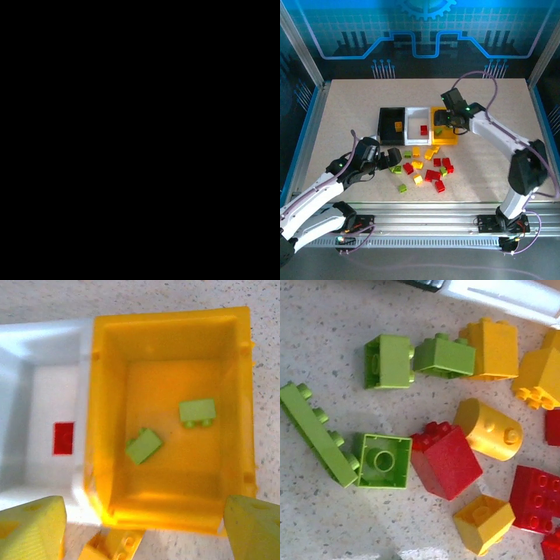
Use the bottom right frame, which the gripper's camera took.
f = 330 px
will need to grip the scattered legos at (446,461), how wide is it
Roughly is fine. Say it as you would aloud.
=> forty-one millimetres
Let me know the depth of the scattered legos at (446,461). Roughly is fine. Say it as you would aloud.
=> two hundred seven millimetres
